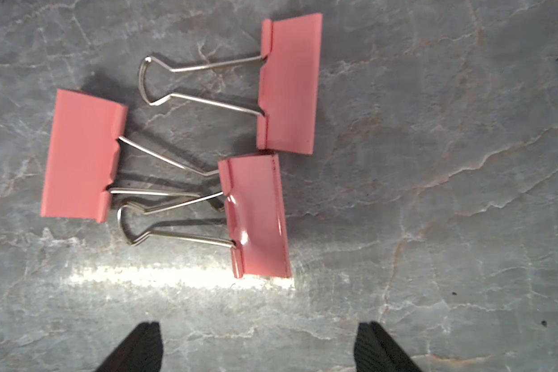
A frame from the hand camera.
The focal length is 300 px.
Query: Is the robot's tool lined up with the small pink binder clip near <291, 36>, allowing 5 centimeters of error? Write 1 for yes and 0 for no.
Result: 0
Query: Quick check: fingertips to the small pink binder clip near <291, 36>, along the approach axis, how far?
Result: 2.7 inches
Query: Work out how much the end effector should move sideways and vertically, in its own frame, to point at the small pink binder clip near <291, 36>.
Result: right 0.5 inches and up 3.1 inches
